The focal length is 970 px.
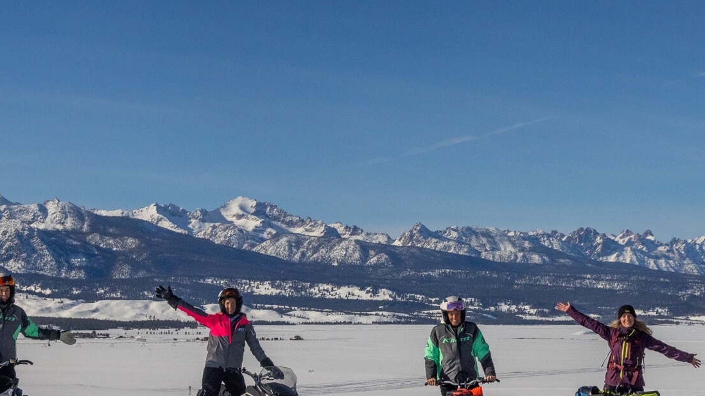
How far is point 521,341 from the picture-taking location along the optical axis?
242ft

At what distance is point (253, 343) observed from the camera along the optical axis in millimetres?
10490

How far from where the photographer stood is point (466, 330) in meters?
9.87

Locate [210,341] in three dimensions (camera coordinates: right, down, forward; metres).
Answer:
(-1.60, 1.62, 10.72)

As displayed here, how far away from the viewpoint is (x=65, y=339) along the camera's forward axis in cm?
1003

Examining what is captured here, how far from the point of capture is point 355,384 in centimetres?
2750

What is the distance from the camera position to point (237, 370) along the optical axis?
10429mm

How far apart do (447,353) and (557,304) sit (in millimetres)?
1308

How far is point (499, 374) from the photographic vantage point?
34324mm

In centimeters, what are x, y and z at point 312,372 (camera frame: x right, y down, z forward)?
(-142, 617, 3384)

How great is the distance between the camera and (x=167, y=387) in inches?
997

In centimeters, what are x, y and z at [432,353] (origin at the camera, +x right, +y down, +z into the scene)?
(81, 160, 989)

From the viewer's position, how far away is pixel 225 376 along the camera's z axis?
409 inches
